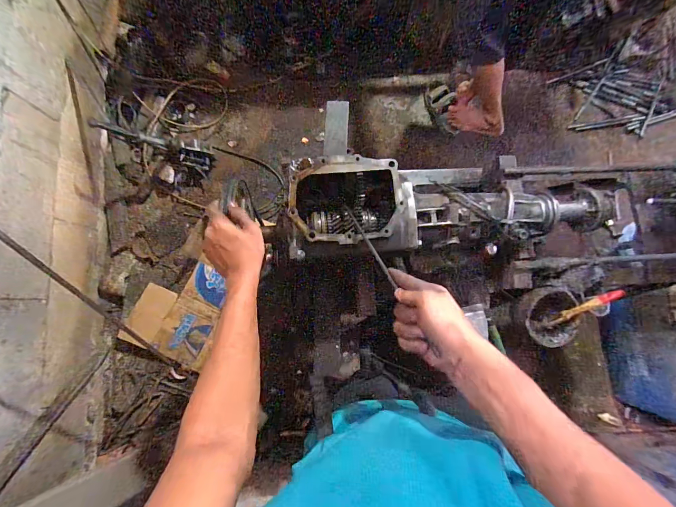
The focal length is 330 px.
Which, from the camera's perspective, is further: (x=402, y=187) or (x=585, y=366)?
(x=585, y=366)

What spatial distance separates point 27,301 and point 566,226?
1.419 metres

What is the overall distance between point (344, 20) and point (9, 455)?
75.05 inches

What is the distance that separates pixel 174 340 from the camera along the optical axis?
1251 mm

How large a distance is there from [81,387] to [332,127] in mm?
1222

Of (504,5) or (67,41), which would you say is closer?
(67,41)

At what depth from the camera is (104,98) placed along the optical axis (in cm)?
127.1

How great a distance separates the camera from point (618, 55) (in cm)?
148.3

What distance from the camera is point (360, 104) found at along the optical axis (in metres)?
1.562

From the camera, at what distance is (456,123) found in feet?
4.691

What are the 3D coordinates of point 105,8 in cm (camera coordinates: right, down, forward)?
(-91.7, -96.7, 130.0)

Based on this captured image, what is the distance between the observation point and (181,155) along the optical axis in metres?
1.230

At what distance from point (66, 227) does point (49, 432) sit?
0.650 metres

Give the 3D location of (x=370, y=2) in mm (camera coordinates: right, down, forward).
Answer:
(138, -1071, 1407)

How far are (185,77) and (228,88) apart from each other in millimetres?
180

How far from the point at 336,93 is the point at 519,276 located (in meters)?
1.267

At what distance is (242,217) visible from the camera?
0.518 meters

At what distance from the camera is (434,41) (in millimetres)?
1407

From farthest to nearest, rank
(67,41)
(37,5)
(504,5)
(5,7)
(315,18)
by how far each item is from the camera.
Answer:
(315,18)
(504,5)
(67,41)
(37,5)
(5,7)

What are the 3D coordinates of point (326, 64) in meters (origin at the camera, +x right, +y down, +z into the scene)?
(-0.056, -0.886, 1.543)

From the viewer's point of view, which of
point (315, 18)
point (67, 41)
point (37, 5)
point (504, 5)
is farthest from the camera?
point (315, 18)

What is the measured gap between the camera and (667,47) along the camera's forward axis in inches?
57.04

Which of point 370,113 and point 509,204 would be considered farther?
point 370,113
